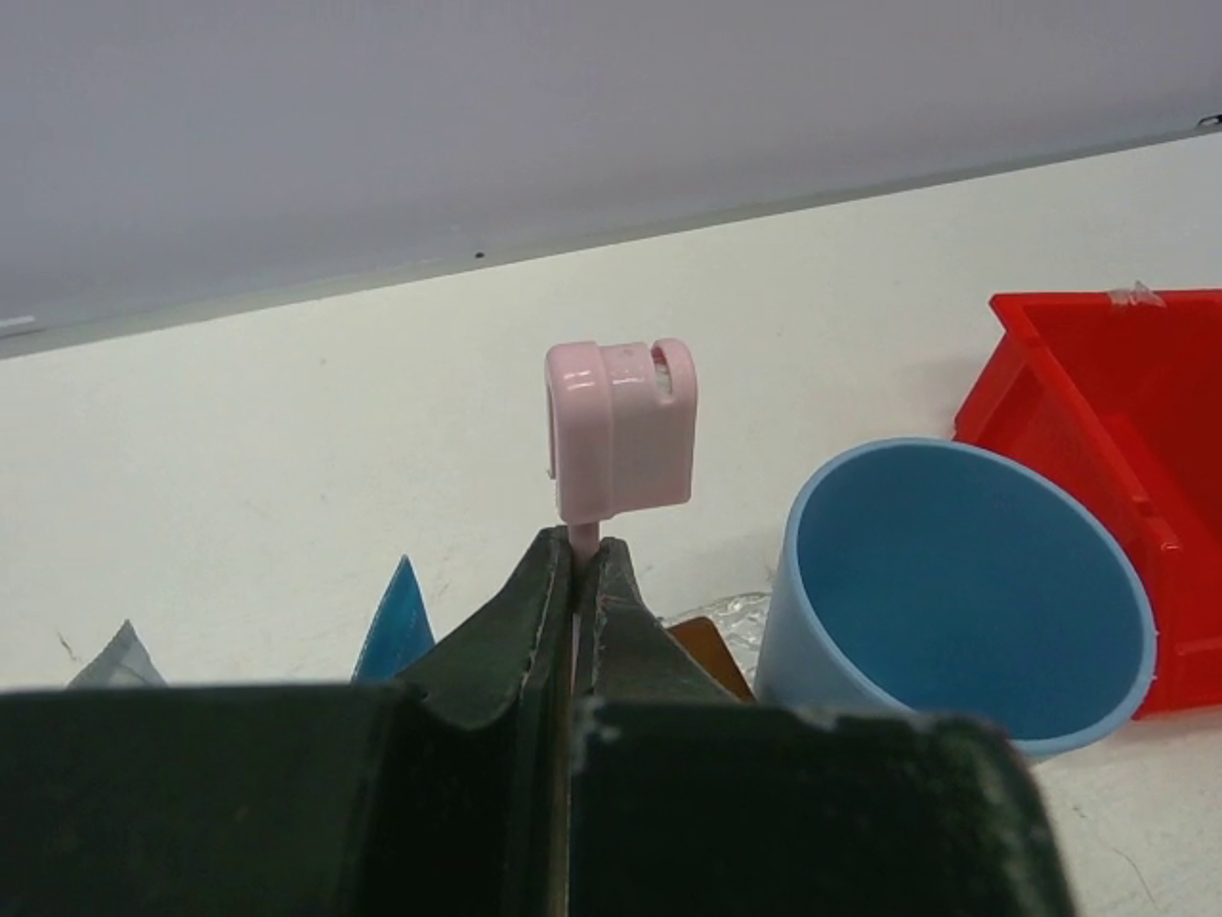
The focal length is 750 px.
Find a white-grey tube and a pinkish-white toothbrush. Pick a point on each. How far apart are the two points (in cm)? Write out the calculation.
White-grey tube: pixel (115, 660), depth ≈ 11.5 cm
Pinkish-white toothbrush: pixel (621, 430), depth ≈ 11.0 cm
Offset in the image plane ≈ 8.6 cm
Depth offset = 11.5 − 11.0 = 0.5 cm
Distance = √(offset in the image plane² + depth offset²) = √(8.6² + 0.5²) = 8.6 cm
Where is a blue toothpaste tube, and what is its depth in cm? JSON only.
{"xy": [396, 619], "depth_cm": 13.3}
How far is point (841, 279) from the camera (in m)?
0.474
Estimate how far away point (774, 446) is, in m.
0.382
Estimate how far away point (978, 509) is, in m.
0.215
